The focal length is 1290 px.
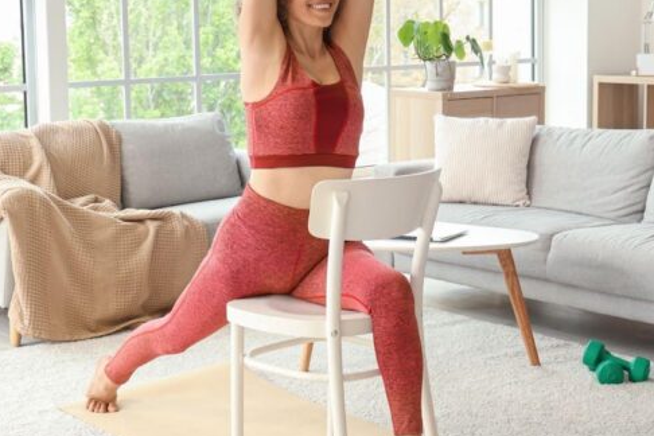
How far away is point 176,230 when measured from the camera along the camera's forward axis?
531 centimetres

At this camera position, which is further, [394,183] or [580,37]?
[580,37]

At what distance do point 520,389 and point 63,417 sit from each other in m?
1.45

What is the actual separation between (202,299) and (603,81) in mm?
5280

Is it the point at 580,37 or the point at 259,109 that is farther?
the point at 580,37

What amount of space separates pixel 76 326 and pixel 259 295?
1.84m

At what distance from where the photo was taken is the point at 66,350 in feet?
15.9

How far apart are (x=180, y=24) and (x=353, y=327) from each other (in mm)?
4046

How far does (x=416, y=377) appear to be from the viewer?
10.3 feet

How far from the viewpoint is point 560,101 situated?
854cm

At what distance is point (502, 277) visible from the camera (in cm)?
501

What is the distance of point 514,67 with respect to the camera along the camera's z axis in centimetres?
778

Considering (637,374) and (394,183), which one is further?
(637,374)

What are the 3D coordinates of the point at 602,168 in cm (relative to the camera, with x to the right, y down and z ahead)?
(115, -20, 533)

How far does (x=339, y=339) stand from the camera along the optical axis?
3.11 metres

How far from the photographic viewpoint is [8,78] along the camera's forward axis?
629 cm

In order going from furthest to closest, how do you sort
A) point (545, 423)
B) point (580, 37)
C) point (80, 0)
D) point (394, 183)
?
point (580, 37) > point (80, 0) > point (545, 423) > point (394, 183)

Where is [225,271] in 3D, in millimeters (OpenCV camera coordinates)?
(-265, 138, 3386)

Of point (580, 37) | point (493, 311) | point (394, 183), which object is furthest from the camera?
point (580, 37)

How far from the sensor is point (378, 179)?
9.85ft

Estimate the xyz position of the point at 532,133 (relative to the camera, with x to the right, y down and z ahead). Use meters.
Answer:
(0.91, -0.37, 5.63)

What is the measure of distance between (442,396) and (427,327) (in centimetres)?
90

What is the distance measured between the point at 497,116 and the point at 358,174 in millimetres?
1419
